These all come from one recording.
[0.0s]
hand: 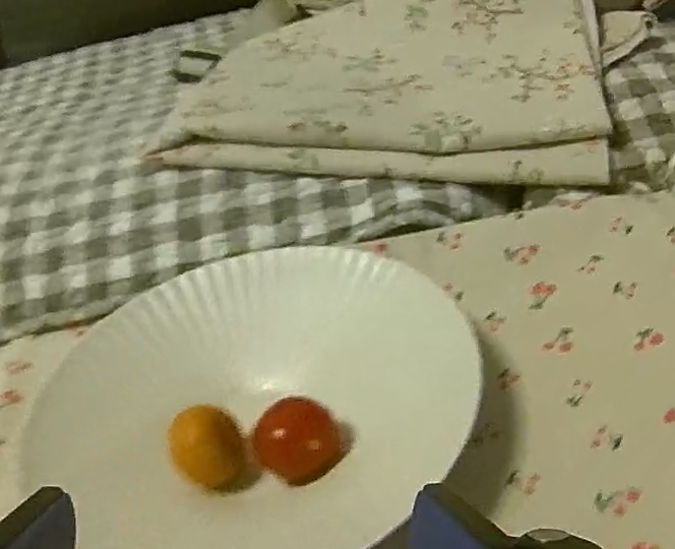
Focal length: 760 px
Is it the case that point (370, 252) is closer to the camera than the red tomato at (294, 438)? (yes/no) no
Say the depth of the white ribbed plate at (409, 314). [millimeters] approximately 358 mm
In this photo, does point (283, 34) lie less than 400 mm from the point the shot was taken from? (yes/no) no
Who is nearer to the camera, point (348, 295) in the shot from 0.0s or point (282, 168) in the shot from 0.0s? point (348, 295) in the shot from 0.0s
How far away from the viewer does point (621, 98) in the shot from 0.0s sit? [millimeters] approximately 462 mm
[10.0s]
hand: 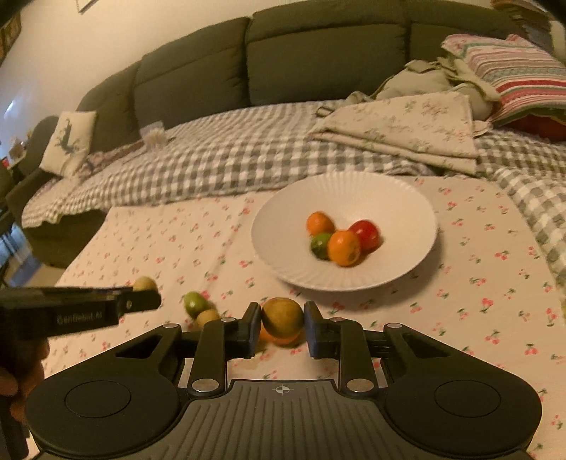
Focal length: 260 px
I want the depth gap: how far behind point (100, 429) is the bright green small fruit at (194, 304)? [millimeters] approximately 233 mm
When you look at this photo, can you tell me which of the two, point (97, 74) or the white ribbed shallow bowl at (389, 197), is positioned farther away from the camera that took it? point (97, 74)
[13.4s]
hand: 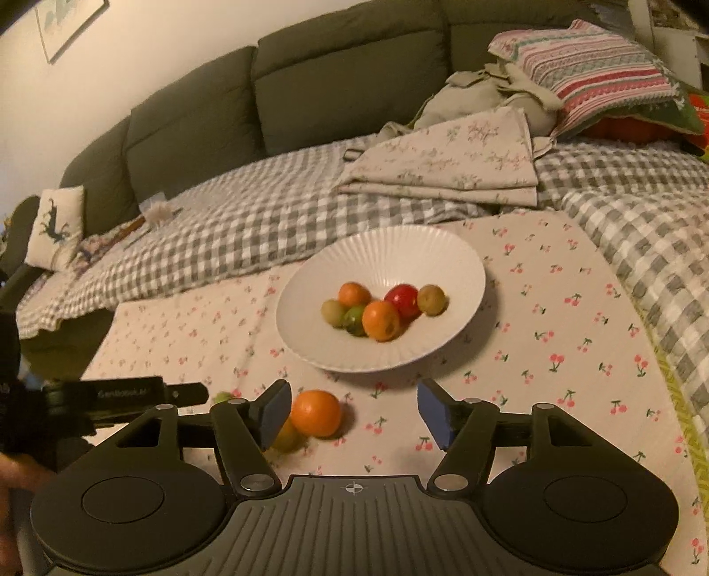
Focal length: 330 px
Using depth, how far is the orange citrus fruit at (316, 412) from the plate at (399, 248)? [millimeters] approximately 220 mm
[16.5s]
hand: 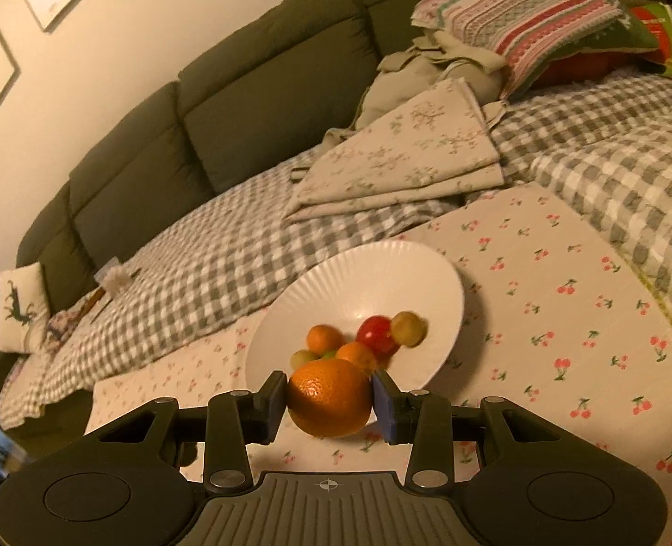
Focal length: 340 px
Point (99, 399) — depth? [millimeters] approximately 506 mm
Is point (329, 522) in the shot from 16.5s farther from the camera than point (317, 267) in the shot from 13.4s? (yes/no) no
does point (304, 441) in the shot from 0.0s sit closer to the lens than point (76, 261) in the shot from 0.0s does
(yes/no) yes
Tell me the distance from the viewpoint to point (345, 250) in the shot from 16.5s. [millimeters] approximately 420 mm
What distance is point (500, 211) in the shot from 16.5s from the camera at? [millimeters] approximately 337 mm
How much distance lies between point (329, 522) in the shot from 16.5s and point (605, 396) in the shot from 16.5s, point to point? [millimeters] approximately 218 mm
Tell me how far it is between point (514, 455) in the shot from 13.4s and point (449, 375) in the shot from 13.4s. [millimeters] approximately 98 mm
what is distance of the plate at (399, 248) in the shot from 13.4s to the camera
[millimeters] approximately 384 mm
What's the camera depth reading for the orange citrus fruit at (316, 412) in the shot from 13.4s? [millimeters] approximately 246 mm
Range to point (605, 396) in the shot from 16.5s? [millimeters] approximately 164 mm
